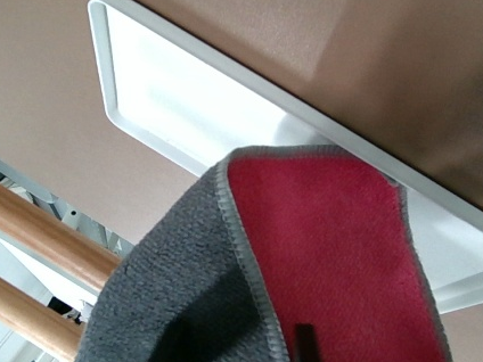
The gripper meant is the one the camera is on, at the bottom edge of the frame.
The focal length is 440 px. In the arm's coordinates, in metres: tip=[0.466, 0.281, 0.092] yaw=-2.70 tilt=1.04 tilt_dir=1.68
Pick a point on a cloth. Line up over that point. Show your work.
Cloth: pixel (287, 236)
Spot straight below the gripper: (239, 348)
Gap right in the image ≈ -0.001 m
Gap up in the image ≈ 0.024 m
Image right, in the arm's axes = (cos(yaw), sin(yaw)) = (cos(-2.70), sin(-2.70)) = (-0.904, -0.427)
Image up, in the arm's axes = (-sin(yaw), cos(yaw)) = (0.427, -0.904)
Move = gap right · image right + gap up · image up = -0.001 · (-0.904, -0.427) + 0.024 · (0.427, -0.904) = (0.011, -0.021) m
New position = tip + move = (0.466, 0.281) + (0.011, -0.021) = (0.477, 0.260) m
Length of the move = √(0.011² + (-0.021)²) = 0.024 m
Lined up already (within 0.02 m)? 0.024 ≥ 0.02, so no
